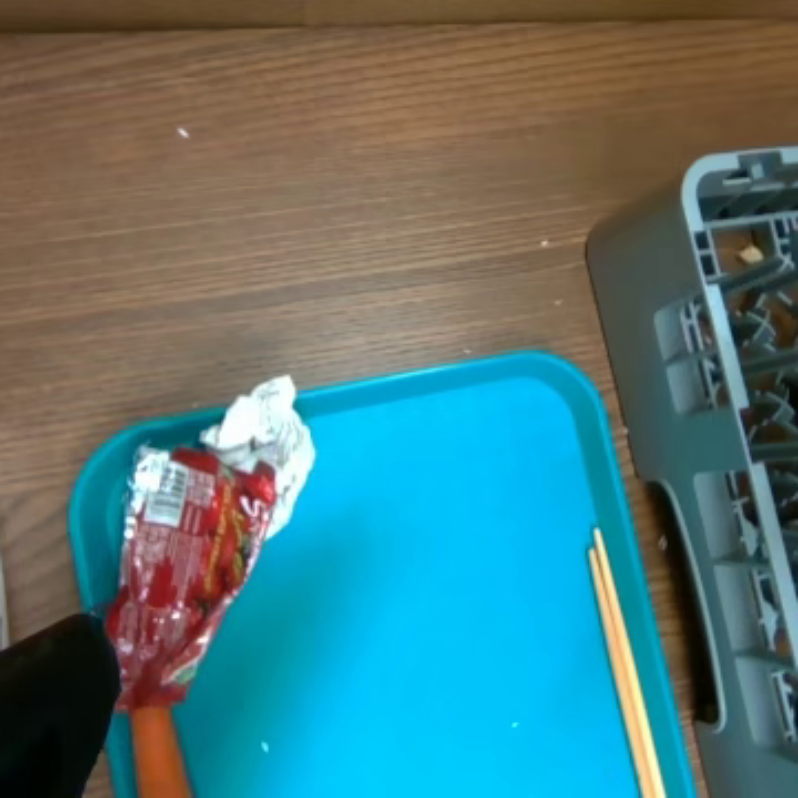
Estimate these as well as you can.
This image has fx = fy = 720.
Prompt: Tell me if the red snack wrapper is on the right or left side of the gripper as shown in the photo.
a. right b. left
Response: b. left

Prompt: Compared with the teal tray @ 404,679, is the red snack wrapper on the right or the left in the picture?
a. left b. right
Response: a. left

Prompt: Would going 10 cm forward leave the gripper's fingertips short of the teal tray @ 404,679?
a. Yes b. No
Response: a. Yes

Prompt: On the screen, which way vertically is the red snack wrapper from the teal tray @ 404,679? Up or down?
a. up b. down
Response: a. up

